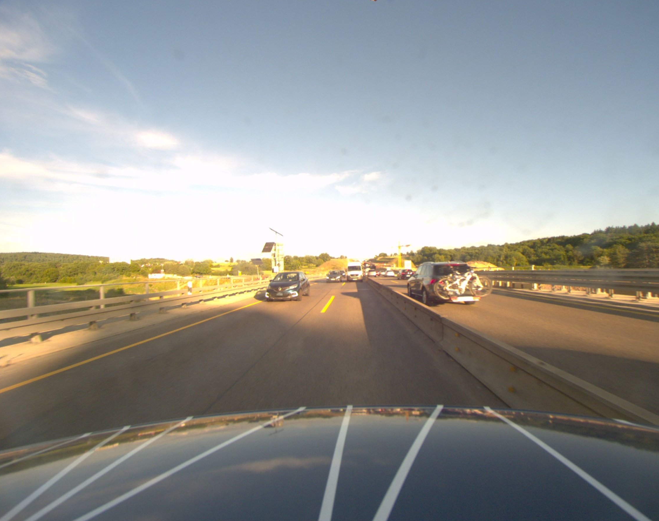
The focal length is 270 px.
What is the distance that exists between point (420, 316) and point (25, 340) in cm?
864

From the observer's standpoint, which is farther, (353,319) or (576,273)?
(576,273)

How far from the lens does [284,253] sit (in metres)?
31.0

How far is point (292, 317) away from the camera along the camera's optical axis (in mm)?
9749

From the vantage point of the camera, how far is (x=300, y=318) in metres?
9.51

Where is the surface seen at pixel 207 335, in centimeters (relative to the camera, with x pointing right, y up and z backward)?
(-334, -207, -758)

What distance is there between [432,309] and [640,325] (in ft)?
18.3

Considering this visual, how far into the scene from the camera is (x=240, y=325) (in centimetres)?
870

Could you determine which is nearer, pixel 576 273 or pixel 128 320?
pixel 128 320

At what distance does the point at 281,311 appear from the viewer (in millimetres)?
11167

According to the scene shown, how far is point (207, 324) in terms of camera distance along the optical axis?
30.5 feet

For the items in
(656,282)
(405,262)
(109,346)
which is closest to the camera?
(109,346)

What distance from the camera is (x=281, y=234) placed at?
30.1 metres

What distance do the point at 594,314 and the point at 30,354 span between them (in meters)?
14.8

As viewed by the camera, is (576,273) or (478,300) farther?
(576,273)

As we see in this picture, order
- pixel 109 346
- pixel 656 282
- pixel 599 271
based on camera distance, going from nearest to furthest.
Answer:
pixel 109 346 < pixel 656 282 < pixel 599 271

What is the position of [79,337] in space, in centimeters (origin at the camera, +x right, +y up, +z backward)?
(-658, -205, -756)

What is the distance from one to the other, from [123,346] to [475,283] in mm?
9348

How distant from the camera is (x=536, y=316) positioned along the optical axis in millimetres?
7867

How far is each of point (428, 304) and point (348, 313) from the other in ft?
12.3

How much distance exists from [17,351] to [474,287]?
10873 mm

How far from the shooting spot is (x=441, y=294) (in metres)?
8.04

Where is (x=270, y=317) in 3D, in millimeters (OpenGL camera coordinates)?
(-2137, -2098, -9956)
